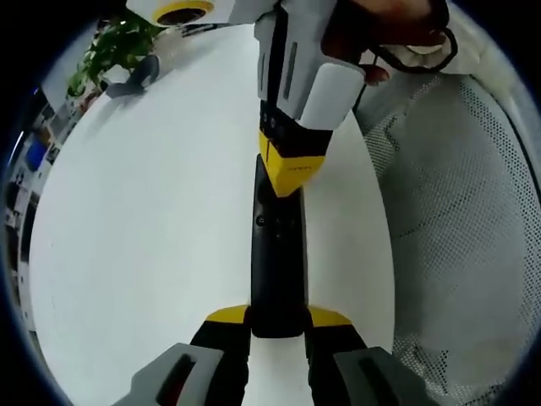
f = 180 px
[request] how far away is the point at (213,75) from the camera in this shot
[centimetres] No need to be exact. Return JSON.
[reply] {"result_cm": 25}
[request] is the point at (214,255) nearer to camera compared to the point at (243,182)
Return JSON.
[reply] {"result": true}
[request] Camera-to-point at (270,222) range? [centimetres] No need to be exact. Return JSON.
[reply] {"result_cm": 13}
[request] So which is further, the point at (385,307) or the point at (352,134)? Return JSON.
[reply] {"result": "point at (352,134)"}
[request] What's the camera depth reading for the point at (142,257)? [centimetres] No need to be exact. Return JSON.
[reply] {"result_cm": 14}
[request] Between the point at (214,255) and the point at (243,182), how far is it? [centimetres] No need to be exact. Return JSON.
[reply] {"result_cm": 7}
